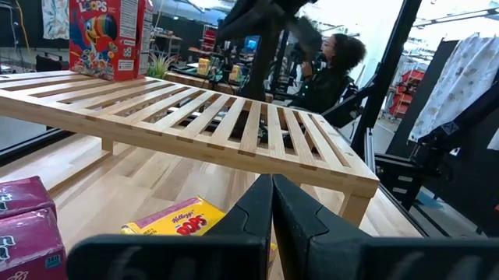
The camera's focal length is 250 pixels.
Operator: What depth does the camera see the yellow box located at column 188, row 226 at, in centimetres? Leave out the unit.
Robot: 18.5
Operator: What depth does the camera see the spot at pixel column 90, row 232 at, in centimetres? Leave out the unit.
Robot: 31.6
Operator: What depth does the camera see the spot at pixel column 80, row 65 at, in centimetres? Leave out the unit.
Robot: 35.5
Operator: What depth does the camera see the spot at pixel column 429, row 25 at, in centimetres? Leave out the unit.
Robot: 399.2
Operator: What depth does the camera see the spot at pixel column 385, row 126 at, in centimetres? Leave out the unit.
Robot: 448.8
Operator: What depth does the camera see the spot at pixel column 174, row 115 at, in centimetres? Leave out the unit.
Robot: 27.6
